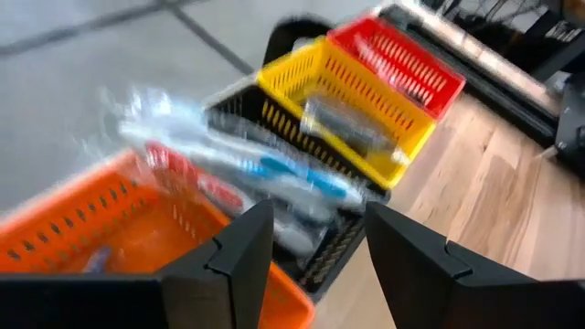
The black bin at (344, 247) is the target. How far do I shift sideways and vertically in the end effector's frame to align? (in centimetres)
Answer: Go 2.5 centimetres to the right and 7.0 centimetres down.
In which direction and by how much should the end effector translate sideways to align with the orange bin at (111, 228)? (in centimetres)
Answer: From here, 13.9 centimetres to the left.
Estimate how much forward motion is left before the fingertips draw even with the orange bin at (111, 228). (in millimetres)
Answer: Estimated 83 millimetres.
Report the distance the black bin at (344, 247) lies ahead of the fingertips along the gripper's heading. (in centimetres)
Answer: 8.2 centimetres more.
